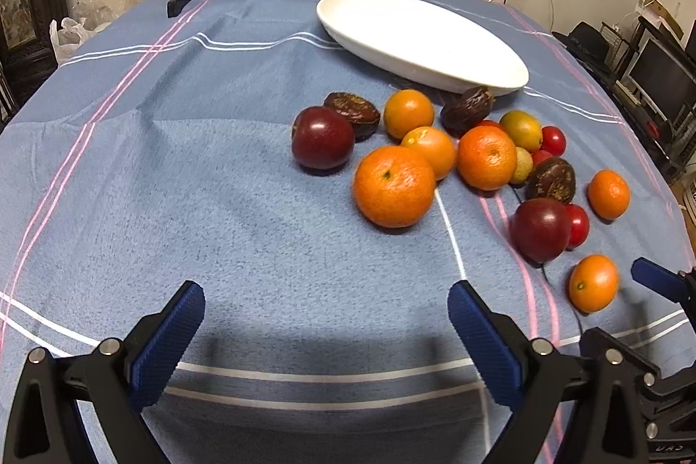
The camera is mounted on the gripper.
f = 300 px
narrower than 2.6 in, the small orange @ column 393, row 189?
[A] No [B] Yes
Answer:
[B]
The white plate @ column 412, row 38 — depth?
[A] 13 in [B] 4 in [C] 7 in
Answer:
[A]
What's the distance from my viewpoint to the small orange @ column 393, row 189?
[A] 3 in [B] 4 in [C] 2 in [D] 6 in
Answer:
[D]
